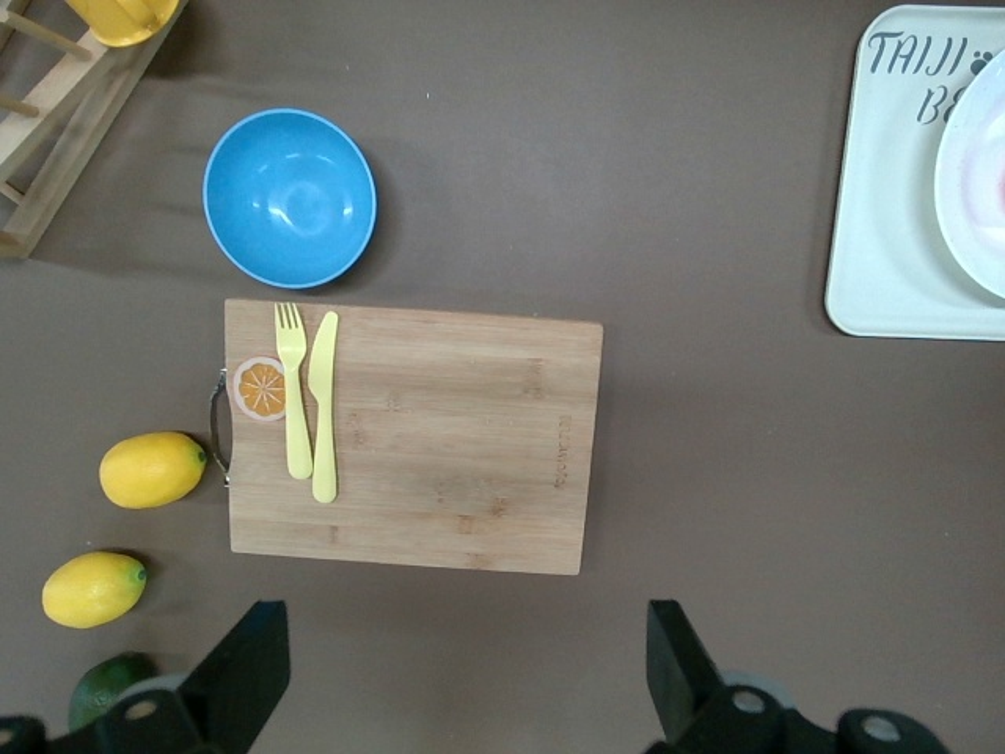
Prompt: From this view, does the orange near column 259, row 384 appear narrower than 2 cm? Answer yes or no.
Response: no

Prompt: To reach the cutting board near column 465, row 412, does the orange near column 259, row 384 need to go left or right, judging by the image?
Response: right

